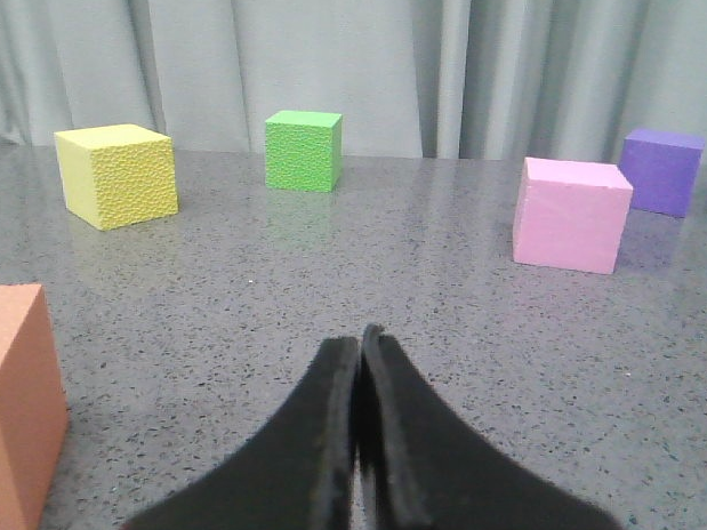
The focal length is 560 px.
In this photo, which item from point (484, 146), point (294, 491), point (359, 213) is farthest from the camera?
point (484, 146)

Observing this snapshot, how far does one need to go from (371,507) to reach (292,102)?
57.3 cm

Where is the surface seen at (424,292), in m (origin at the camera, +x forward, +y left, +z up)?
(0.335, -0.042, -0.017)

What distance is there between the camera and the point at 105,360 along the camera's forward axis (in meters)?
0.264

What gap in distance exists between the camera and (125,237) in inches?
15.54

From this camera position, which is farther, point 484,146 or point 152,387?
point 484,146

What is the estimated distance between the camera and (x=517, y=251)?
378mm

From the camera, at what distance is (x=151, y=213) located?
423mm

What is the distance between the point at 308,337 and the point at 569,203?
0.190 m

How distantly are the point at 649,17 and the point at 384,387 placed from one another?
68.7cm

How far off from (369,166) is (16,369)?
460 millimetres

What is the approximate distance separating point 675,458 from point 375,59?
489 mm

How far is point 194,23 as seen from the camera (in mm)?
565

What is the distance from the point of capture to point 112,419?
8.99 inches

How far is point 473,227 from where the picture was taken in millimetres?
437

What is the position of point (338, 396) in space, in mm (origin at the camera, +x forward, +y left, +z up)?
(91, 2, -21)

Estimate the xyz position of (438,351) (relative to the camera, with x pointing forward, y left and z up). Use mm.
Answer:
(280, -42, -43)

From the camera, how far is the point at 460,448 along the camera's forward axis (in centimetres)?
7.6

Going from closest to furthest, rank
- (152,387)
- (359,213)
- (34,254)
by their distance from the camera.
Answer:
(152,387) < (34,254) < (359,213)

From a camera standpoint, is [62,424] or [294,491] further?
[62,424]

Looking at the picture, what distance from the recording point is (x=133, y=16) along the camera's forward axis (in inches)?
22.93

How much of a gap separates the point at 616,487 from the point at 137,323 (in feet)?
0.751

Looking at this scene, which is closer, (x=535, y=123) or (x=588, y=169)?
(x=588, y=169)
